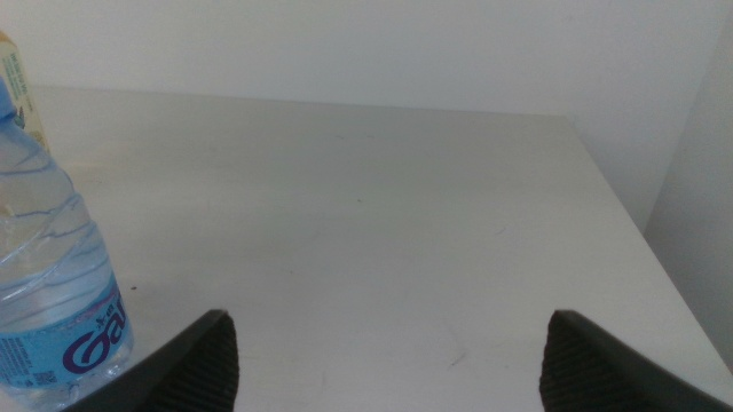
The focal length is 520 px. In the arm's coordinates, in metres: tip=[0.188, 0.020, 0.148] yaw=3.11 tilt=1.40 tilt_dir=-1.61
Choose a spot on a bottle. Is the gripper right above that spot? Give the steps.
Bottle: pixel (64, 322)
Going straight down, the gripper lands: below the picture
Error right in the picture ≈ -0.136 m
Error up in the picture ≈ 0.084 m
Picture right, in the arm's axes = (cos(yaw), sin(yaw)) = (cos(3.11), sin(3.11)) = (-1.000, 0.032)
Picture up, in the arm's axes = (-sin(yaw), cos(yaw)) = (-0.032, -1.000)
Move = error right × picture right + error up × picture up = -0.136 × (-1.000, 0.032) + 0.084 × (-0.032, -1.000) = (0.133, -0.088) m
Goal = tip + move = (0.188, 0.020) + (0.133, -0.088) = (0.321, -0.068) m
Length of the move = √(0.133² + (-0.088)²) = 0.159 m
Lined up (within 0.02 m)? 0.159 ≥ 0.02, so no
